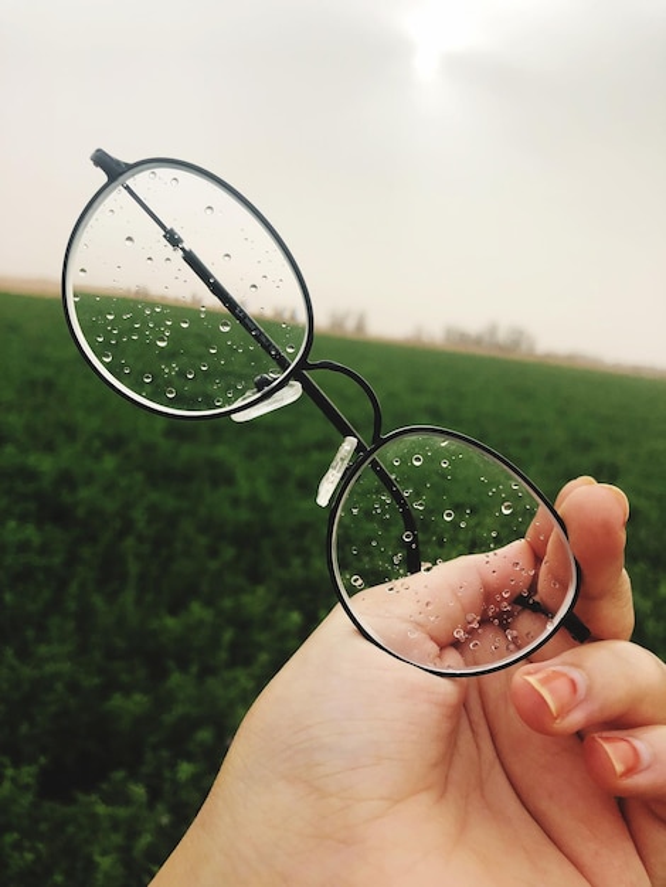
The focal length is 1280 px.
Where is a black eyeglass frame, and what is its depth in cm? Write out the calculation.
Pixel: (313, 391)
Endpoints: (92, 157), (543, 642)
Size in pixels = √((543 − 92)² + (642 − 157)²) = 662 px
Real size ≈ 12.9 cm
Depth = focal length × real size ÷ size in pixels = 1280 × 12.9 ÷ 662 = 24.9 cm
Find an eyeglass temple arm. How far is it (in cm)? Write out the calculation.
Pixel: (275, 350)
Endpoints: (99, 149), (420, 566)
Size in pixels = √((420 − 99)² + (566 − 149)²) = 526 px
Real size ≈ 10.2 cm
Depth = focal length × real size ÷ size in pixels = 1280 × 10.2 ÷ 526 = 24.8 cm
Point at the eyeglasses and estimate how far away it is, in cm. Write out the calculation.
Pixel: (250, 359)
Endpoints: (92, 197), (543, 643)
Size in pixels = √((543 − 92)² + (643 − 197)²) = 634 px
Real size ≈ 12.5 cm
Depth = focal length × real size ÷ size in pixels = 1280 × 12.5 ÷ 634 = 25.2 cm
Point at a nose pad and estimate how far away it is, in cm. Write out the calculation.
Pixel: (267, 403)
Endpoints: (231, 415), (302, 387)
Size in pixels = √((302 − 231)² + (415 − 387)²) = 76 px
Real size ≈ 1.5 cm
Depth = focal length × real size ÷ size in pixels = 1280 × 1.5 ÷ 76 = 25.3 cm
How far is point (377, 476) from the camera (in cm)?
25.5
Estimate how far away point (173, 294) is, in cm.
25.2
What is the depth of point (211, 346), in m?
0.25
